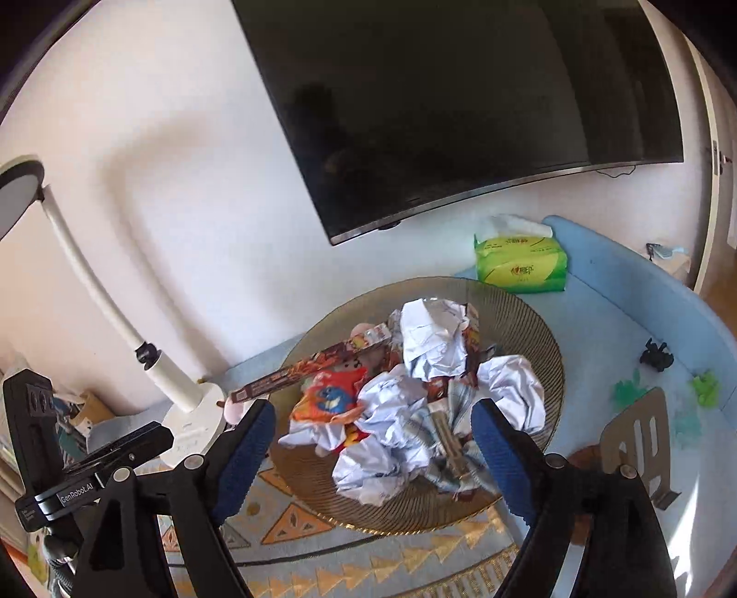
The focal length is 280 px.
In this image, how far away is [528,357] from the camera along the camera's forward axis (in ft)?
0.737

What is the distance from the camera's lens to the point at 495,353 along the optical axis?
0.257 m

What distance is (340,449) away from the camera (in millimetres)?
230

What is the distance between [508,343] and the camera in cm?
25.3

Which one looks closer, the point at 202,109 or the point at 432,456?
the point at 432,456

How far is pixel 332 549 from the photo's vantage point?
0.195 meters

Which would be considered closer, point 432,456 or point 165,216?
point 432,456

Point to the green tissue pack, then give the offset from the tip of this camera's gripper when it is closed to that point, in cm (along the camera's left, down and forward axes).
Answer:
(521, 269), offset (-19.9, -11.2, 20.8)

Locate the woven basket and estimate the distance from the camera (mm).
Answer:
(548, 341), 205 mm

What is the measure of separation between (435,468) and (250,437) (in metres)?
0.124

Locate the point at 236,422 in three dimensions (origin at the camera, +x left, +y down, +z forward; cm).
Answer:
(17.6, 12.5, 32.7)

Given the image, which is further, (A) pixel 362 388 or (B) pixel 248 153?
(B) pixel 248 153

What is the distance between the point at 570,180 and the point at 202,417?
75.2 centimetres

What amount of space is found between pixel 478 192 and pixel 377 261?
0.182 metres

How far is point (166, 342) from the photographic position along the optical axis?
0.381 m

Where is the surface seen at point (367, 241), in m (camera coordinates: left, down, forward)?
(0.005, -0.119, 0.385)

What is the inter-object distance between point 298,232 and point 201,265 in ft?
0.479

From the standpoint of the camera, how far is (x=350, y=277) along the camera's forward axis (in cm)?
41.1

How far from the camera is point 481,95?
0.206 meters
